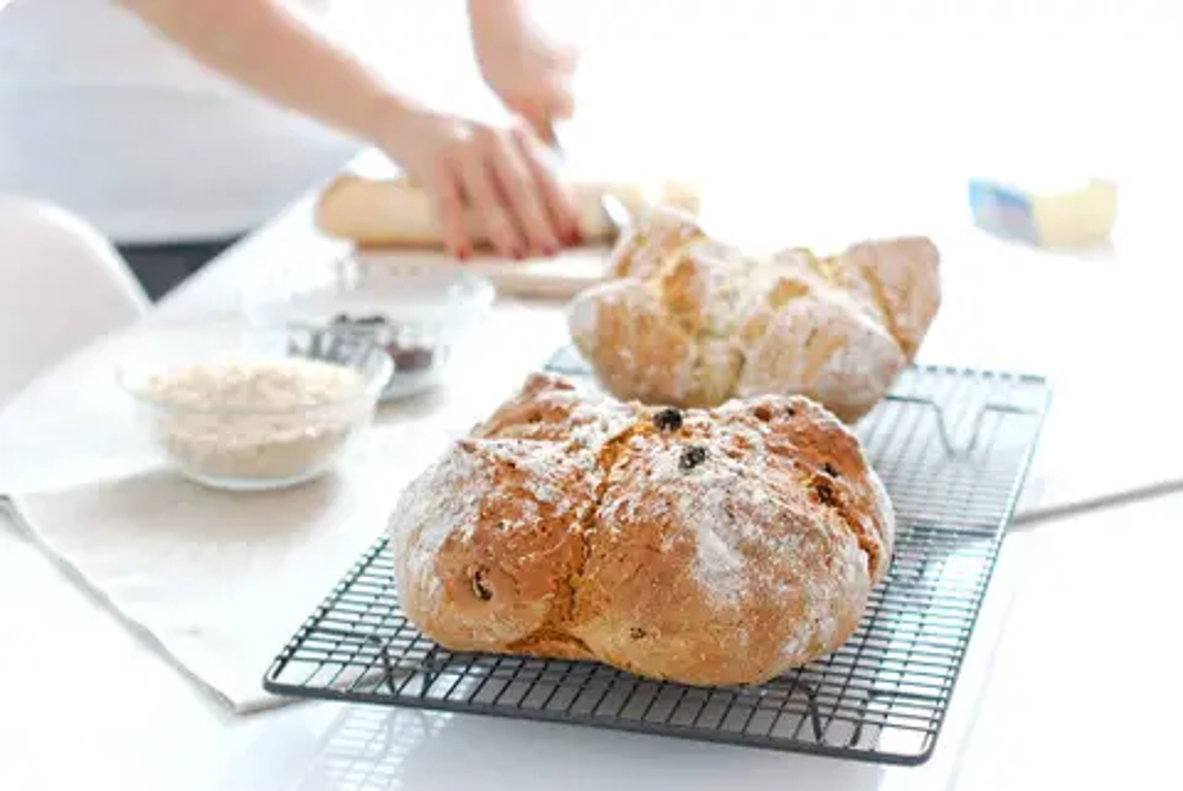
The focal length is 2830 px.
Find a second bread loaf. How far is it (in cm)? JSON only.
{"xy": [752, 319], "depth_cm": 142.1}
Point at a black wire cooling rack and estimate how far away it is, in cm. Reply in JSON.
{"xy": [812, 705], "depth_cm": 114.0}
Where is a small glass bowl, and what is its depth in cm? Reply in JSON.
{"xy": [257, 400], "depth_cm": 142.0}
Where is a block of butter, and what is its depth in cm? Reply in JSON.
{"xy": [1046, 210], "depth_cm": 182.0}
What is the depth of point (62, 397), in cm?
154.5
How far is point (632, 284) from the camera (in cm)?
146.0
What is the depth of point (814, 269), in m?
1.457
